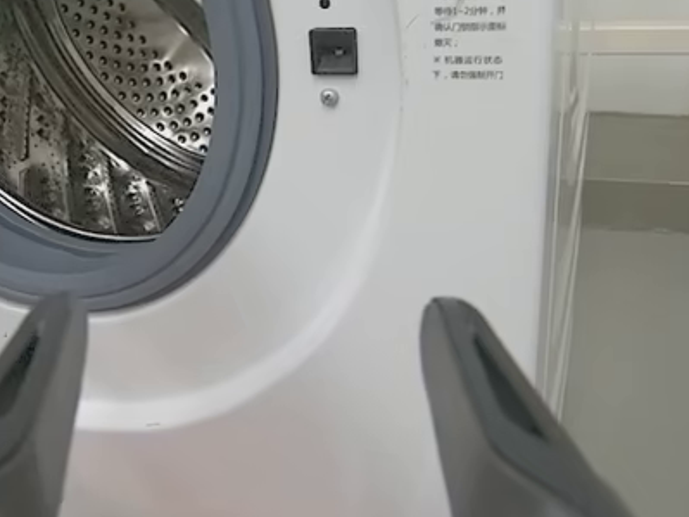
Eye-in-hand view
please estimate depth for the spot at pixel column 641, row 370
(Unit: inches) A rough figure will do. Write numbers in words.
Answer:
thirty-five inches
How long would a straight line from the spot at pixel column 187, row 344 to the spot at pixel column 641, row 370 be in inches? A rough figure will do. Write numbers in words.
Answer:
twenty-one inches
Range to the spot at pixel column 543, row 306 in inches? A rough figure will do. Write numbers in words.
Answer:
sixteen inches
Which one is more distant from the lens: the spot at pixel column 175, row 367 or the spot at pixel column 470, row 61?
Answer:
the spot at pixel column 175, row 367
